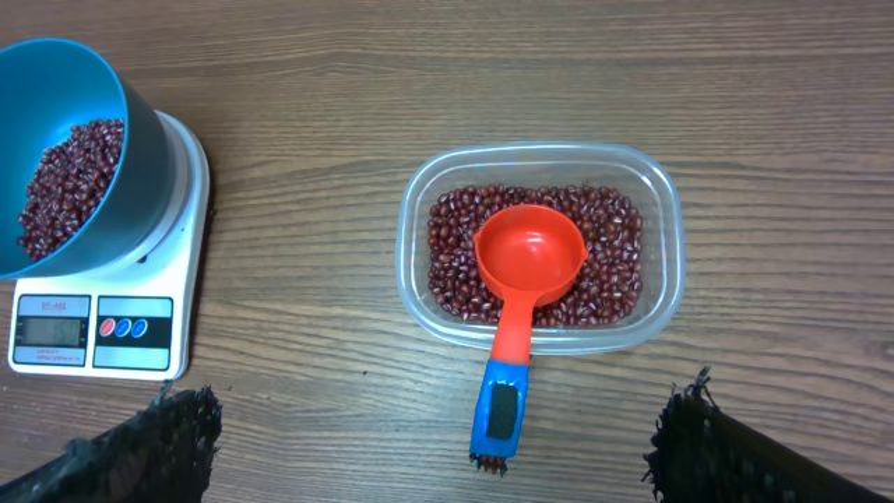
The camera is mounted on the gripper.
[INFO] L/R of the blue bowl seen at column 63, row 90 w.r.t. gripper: left
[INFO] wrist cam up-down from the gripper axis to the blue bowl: 3.9 cm up
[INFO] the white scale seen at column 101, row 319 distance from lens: 35.4 cm
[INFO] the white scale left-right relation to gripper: left
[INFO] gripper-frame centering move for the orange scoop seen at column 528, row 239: 5.5 cm right, then 4.6 cm down
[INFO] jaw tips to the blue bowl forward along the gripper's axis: 29.2 cm
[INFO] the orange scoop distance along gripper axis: 20.1 cm
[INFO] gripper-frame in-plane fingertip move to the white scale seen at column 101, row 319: 27.1 cm left, then 12.6 cm down
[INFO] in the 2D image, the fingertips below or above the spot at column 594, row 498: above
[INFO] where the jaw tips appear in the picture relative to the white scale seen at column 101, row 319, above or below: below
